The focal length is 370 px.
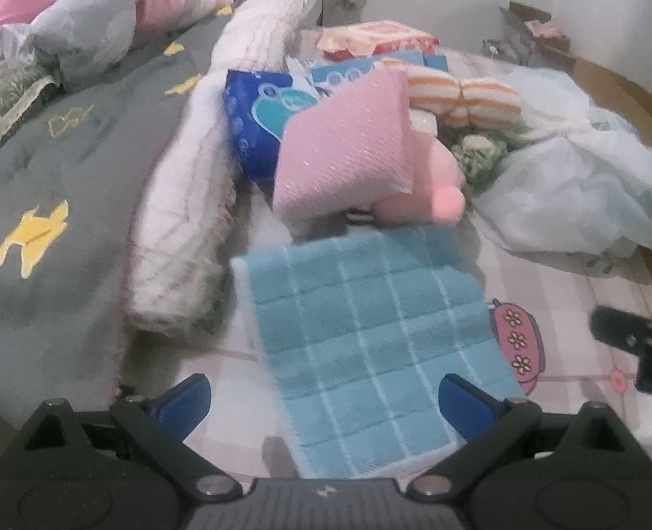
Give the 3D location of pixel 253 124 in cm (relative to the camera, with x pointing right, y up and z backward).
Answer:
(-5.6, 11.0, -26.9)

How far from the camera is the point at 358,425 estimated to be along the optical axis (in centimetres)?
17.8

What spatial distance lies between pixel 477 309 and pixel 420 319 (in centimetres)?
4.0

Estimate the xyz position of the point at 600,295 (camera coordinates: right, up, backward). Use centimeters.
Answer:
(23.0, -2.1, -24.3)

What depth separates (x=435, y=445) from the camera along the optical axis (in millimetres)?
173

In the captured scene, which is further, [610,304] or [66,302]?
[610,304]

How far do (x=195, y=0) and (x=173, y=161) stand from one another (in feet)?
1.878

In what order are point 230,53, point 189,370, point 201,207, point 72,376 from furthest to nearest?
1. point 230,53
2. point 201,207
3. point 189,370
4. point 72,376

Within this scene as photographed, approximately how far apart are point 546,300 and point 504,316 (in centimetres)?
4.4

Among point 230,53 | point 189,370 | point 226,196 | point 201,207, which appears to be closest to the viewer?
point 189,370

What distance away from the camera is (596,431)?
7.0 cm

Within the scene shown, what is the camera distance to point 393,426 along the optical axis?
179mm

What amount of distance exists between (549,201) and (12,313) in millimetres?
373

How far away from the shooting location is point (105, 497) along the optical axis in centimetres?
4.5

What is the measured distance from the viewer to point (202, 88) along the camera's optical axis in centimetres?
30.8

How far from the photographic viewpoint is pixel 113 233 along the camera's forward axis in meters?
0.182

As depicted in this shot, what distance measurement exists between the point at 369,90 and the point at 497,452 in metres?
0.197

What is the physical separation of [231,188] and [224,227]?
1.59 inches

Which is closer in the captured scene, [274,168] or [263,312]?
[263,312]

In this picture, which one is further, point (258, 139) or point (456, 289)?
point (258, 139)

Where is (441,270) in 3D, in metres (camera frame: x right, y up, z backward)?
(0.071, -0.003, -0.219)

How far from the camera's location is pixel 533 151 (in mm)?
255

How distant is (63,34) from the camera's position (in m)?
0.349
